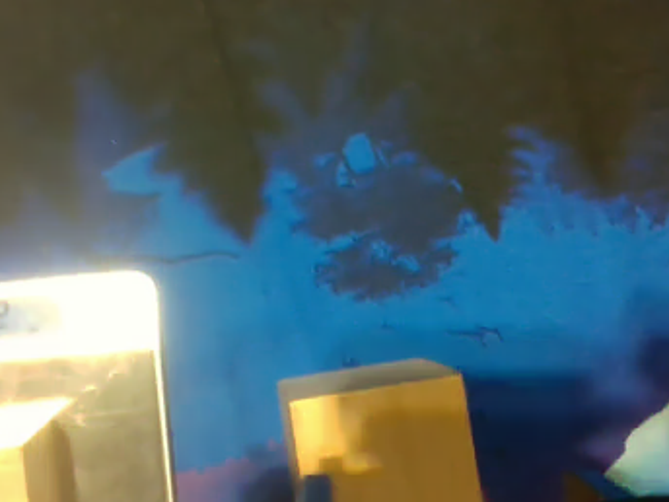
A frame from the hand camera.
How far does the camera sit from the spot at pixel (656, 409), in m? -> approximately 0.360 meters
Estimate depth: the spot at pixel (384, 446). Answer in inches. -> approximately 11.2 inches
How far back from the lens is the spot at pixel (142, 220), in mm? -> approximately 334 millimeters
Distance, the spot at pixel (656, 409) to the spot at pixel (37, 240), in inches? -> approximately 10.0 inches
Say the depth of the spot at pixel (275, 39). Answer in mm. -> approximately 344 millimeters
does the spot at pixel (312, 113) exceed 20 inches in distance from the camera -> no
